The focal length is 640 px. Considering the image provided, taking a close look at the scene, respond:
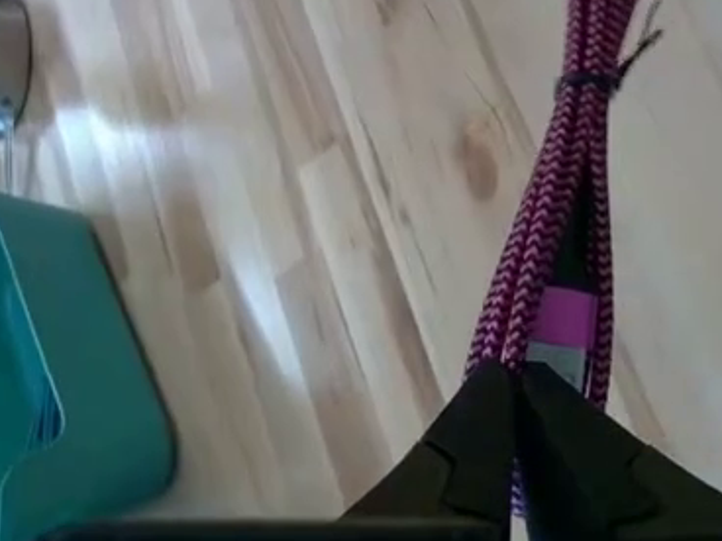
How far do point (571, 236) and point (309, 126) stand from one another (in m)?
0.29

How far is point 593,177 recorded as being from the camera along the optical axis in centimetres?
10.9

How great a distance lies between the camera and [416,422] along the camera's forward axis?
1.069 ft

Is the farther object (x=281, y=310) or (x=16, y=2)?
(x=16, y=2)

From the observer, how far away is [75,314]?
0.46 meters

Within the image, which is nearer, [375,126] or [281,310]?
[375,126]

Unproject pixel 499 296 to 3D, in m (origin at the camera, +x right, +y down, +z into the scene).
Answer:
(0.024, 0.005, 0.108)

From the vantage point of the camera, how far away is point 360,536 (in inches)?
1.38

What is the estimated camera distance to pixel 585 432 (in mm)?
75

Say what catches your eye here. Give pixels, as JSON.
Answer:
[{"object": "dark tie", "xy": [579, 81]}]

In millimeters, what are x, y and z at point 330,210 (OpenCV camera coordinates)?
(-16, -33, 364)

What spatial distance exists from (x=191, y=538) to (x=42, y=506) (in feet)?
1.28

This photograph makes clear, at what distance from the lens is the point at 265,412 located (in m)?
0.40

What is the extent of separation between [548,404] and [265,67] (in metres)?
0.35

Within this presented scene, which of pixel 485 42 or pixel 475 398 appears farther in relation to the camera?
pixel 485 42

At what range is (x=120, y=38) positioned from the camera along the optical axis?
501mm

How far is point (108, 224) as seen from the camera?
0.51 metres

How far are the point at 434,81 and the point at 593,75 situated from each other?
218 millimetres
